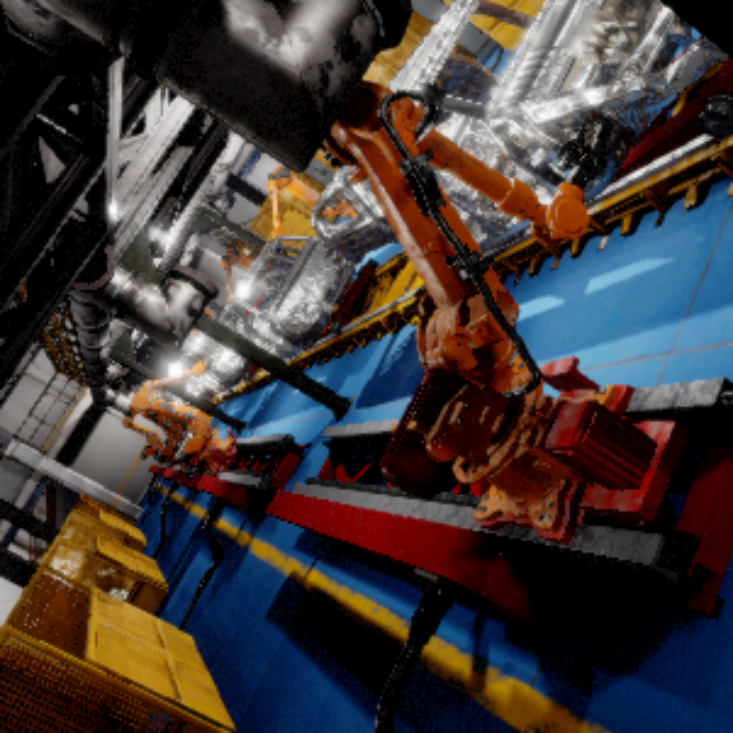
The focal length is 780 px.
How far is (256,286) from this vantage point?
33551 mm

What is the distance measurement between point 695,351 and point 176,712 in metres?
5.47

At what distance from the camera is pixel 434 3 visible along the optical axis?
50.3ft

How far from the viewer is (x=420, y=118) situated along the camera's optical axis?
3.89m

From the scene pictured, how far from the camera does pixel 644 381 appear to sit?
4.40 meters

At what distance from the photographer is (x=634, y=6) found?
5.31 metres

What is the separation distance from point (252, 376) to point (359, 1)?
1695 centimetres

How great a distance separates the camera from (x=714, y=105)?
448cm

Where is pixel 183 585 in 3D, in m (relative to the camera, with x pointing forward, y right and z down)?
(13.54, -3.16, 3.76)

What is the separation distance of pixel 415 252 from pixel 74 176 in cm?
305

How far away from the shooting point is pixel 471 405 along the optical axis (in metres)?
3.43

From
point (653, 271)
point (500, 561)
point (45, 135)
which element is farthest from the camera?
point (45, 135)

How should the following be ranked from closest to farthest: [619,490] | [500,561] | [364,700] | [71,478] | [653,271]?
[619,490], [500,561], [653,271], [364,700], [71,478]

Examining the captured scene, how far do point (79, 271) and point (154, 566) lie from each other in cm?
1181

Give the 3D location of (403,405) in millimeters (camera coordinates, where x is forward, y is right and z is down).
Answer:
(8095, 372, 391)

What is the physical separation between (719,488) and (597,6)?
12.0 feet

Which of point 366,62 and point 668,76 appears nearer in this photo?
point 366,62

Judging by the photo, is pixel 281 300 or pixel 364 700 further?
pixel 281 300

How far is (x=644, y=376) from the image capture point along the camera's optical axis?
4.42 m

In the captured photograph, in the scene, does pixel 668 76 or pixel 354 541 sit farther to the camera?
pixel 354 541

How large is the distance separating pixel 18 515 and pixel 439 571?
22.0 meters

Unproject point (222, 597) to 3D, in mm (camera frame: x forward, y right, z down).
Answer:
(10498, -1928, 3074)

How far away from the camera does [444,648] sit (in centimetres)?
474
